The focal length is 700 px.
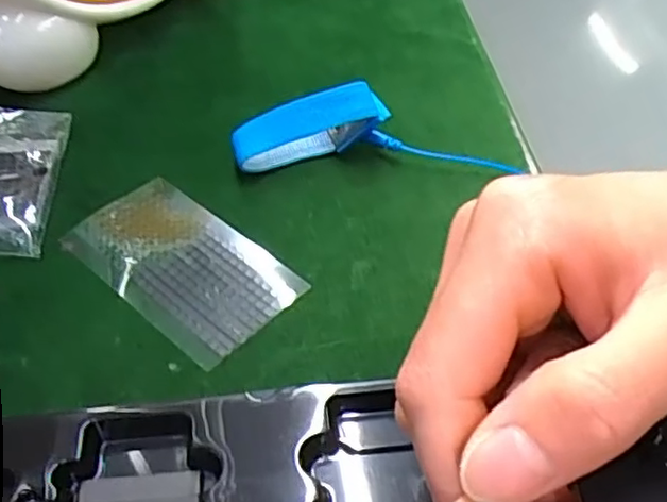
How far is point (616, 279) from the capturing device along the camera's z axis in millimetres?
151

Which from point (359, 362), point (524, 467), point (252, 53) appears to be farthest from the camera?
point (252, 53)

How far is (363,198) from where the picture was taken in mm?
347

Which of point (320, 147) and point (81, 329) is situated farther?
point (320, 147)

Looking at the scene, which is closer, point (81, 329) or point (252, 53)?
point (81, 329)

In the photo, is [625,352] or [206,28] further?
[206,28]

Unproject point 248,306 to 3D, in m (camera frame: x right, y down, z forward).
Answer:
(-0.036, 0.024, 0.300)

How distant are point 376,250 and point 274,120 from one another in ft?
0.268

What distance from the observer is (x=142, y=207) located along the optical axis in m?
0.340

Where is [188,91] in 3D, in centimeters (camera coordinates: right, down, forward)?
(-8.3, -9.1, 40.4)

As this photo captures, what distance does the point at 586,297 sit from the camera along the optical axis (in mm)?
153

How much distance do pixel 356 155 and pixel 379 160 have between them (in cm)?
1.3

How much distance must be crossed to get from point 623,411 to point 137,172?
0.930 ft

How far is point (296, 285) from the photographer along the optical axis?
311 millimetres

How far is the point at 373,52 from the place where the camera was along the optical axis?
0.425 metres

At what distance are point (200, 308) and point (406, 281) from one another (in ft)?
0.295

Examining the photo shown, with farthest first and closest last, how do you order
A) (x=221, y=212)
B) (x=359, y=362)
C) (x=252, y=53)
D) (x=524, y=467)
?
(x=252, y=53) → (x=221, y=212) → (x=359, y=362) → (x=524, y=467)

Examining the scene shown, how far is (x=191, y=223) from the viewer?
13.08 inches

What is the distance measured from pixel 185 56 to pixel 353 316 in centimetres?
21.6

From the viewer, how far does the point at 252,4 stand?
45.8 cm

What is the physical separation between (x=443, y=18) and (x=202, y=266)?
24.5 cm

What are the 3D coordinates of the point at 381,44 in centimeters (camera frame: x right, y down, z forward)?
(3.0, -12.8, 43.5)

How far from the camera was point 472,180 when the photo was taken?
354mm
